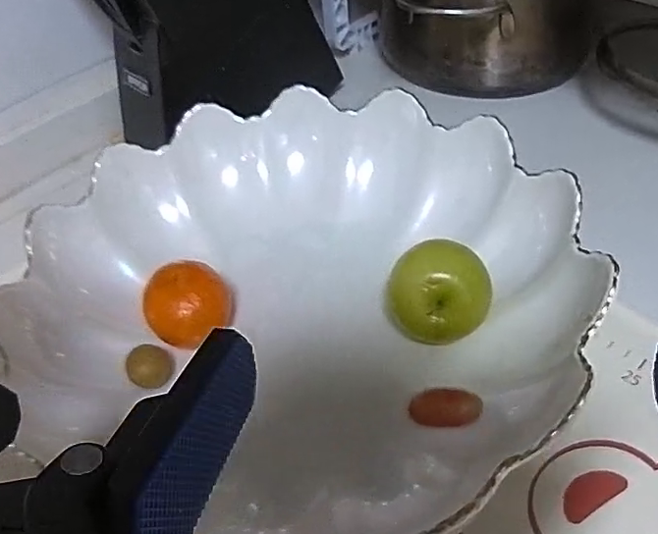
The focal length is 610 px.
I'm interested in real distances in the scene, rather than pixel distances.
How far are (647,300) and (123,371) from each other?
281 millimetres

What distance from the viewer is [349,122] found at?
14.03 inches

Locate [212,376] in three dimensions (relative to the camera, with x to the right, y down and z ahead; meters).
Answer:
(-0.021, 0.020, 0.108)

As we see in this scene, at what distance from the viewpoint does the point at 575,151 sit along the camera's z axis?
406mm

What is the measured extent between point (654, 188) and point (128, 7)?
37.5 centimetres

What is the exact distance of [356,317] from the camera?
0.312 m

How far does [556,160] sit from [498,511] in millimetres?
263

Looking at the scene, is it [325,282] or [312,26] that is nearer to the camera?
[325,282]

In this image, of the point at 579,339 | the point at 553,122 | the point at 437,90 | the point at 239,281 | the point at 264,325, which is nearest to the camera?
the point at 579,339

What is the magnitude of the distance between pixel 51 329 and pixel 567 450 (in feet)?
0.824

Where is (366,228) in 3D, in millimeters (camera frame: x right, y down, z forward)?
(22, -23, 353)

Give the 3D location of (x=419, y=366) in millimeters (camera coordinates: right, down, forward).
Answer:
(42, 48, 284)

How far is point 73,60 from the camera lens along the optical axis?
0.449 m

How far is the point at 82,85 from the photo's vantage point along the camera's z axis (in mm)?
460

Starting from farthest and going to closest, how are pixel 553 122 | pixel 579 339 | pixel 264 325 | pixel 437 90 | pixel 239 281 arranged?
pixel 437 90 > pixel 553 122 > pixel 239 281 > pixel 264 325 > pixel 579 339

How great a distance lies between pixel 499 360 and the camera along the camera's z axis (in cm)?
26.9

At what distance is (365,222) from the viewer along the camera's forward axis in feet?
1.165

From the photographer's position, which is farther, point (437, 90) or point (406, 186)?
point (437, 90)

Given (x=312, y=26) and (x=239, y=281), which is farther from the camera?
(x=312, y=26)

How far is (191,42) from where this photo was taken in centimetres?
37.8

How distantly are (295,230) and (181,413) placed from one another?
0.877ft

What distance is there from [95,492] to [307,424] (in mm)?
197

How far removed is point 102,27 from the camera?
17.69 inches
